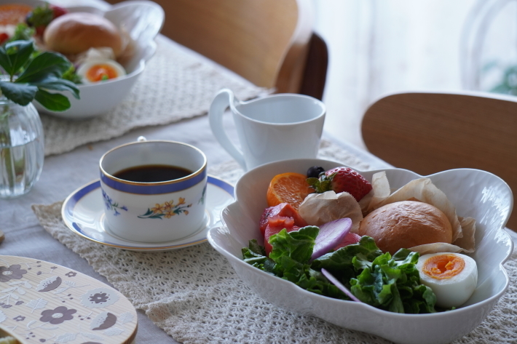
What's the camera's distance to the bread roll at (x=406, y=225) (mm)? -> Roughly 598 millimeters from the viewpoint.
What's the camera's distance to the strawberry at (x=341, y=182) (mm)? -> Roughly 642 millimeters from the viewpoint.
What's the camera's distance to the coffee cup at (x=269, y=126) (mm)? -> Roughly 713 millimeters from the viewpoint.
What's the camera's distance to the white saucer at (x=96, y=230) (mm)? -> Roughly 680 millimeters from the viewpoint.
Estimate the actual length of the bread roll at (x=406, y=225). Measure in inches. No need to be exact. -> Best guess, 3 inches.
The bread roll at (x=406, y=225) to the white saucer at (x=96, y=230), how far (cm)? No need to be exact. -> Estimated: 26 centimeters.
